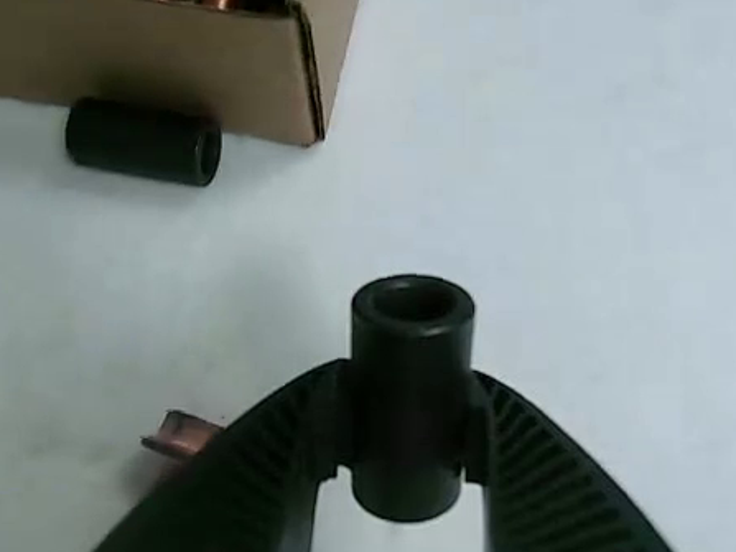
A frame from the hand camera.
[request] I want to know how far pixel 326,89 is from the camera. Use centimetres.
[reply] Somewhere near 18.9 centimetres.
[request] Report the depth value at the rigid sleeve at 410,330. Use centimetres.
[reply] Maybe 11.5 centimetres.
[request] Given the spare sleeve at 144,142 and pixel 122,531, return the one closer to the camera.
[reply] Pixel 122,531 is in front.
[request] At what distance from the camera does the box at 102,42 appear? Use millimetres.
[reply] Estimated at 178 millimetres.
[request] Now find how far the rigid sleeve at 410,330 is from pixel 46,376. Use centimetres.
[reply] About 10.4 centimetres, straight-line.
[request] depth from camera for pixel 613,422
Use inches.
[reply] It's 6.8 inches away.
